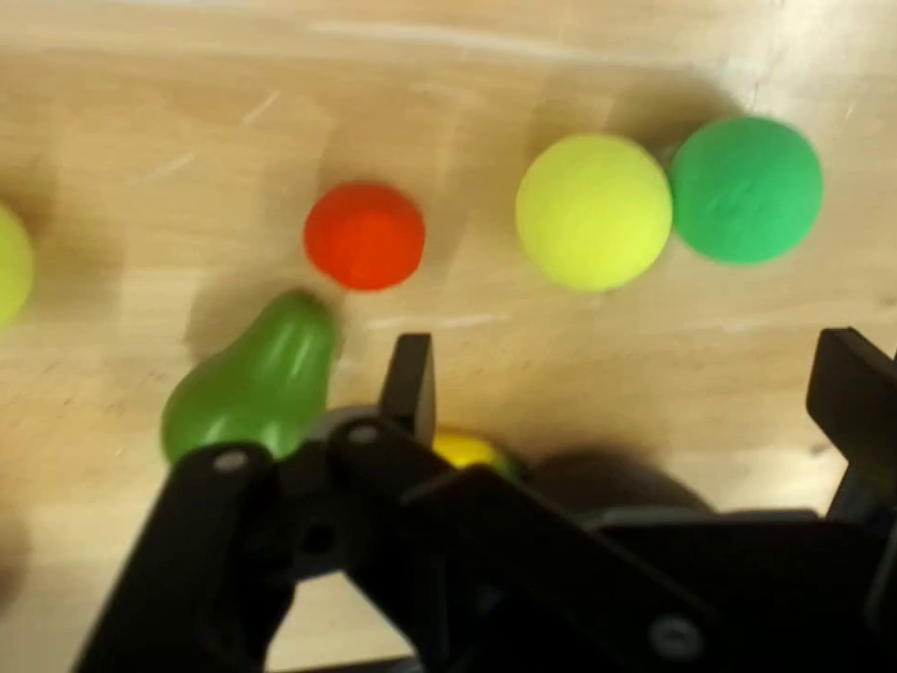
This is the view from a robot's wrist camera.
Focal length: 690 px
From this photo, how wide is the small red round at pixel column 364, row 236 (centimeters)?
Roughly 4.7 cm.
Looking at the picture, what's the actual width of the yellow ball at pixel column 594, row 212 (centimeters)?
Roughly 6.1 cm.
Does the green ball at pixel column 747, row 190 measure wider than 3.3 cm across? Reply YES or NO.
YES.
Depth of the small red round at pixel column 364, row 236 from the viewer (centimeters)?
Roughly 25.3 cm.
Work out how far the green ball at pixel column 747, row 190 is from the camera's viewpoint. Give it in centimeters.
Roughly 25.7 cm.
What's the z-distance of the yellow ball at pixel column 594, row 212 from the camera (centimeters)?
Roughly 25.6 cm.
